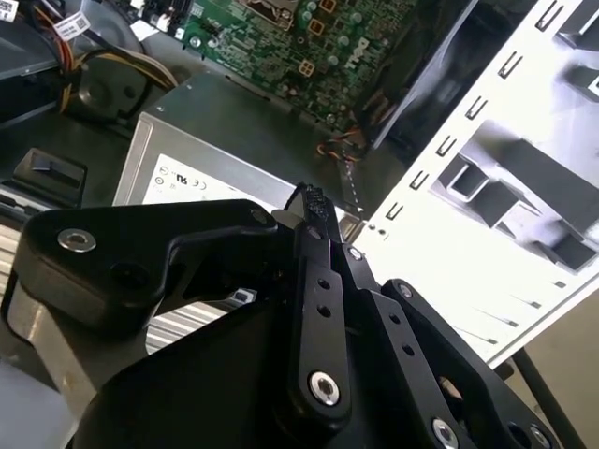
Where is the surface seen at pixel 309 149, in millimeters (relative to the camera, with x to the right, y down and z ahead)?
(8, -58, 286)

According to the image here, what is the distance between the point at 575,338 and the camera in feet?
5.585

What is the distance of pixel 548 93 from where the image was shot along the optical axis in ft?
1.090

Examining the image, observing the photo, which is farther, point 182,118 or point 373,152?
point 373,152

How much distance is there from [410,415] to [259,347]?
31mm

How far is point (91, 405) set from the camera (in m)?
0.053

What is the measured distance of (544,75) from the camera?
325 mm

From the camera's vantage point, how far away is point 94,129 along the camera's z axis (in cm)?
34.5

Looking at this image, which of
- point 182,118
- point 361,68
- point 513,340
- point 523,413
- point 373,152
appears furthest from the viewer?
point 513,340

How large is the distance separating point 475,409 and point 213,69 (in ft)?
1.058

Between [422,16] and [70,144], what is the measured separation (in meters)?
0.287

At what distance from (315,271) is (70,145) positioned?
29.7 cm

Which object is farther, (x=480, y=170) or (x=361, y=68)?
(x=480, y=170)

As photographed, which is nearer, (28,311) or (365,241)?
(28,311)

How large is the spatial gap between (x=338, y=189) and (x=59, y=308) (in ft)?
0.652

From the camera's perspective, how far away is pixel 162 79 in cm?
32.0

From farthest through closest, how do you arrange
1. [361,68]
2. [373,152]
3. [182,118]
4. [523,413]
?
[361,68] → [373,152] → [182,118] → [523,413]

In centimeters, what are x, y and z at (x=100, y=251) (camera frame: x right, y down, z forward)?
(-3.8, 0.5, 7.1)

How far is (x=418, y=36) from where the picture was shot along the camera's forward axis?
0.741ft

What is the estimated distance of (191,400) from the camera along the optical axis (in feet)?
0.191

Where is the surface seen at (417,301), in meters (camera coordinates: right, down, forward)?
(0.035, 0.023, 0.110)

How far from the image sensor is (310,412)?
0.057m

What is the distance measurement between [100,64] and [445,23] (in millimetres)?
288
